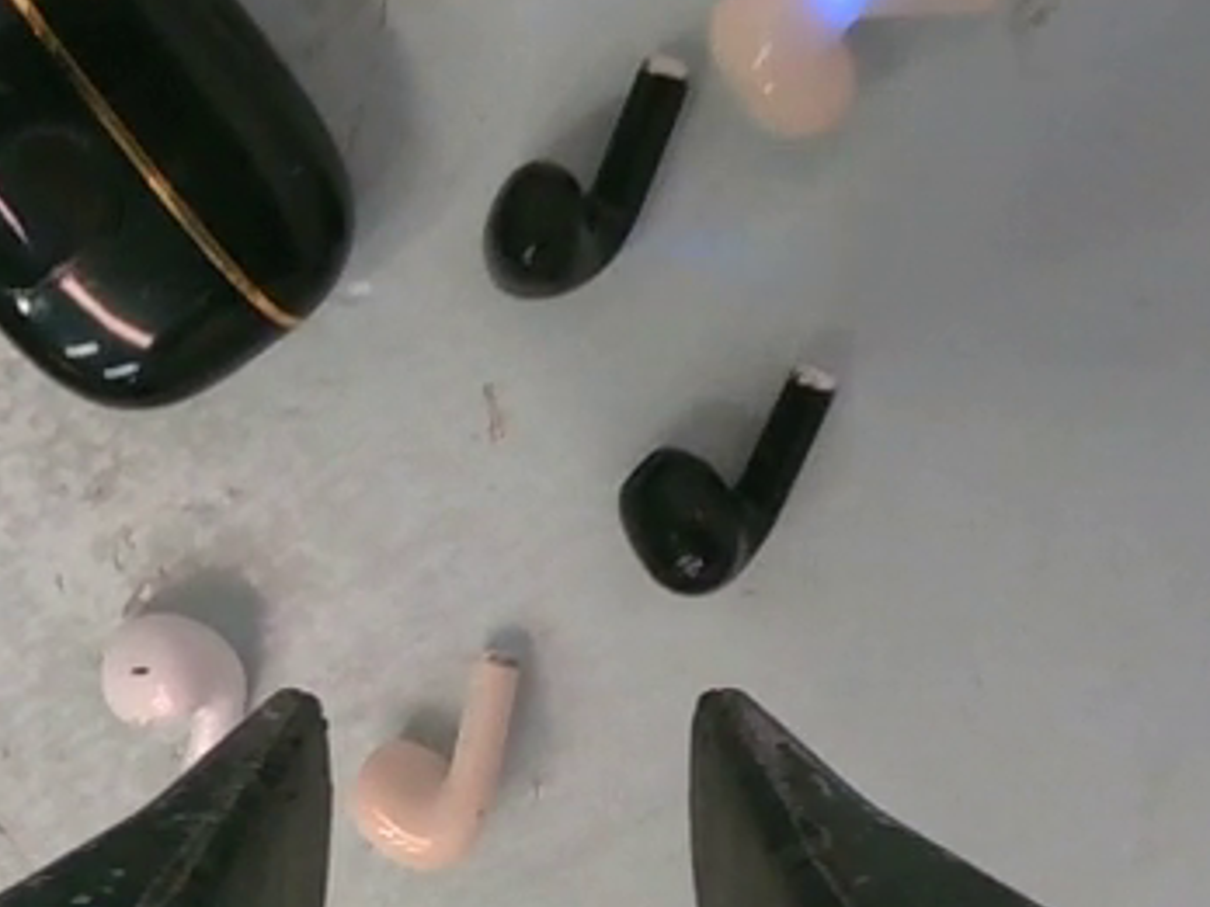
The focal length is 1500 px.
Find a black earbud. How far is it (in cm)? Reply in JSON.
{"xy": [697, 519], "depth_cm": 18.2}
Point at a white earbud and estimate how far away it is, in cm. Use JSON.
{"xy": [175, 665], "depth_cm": 19.3}
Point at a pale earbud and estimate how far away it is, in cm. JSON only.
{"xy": [787, 12], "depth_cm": 15.9}
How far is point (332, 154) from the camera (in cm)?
16.6
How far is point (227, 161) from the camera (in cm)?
15.9
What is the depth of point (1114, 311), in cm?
17.7
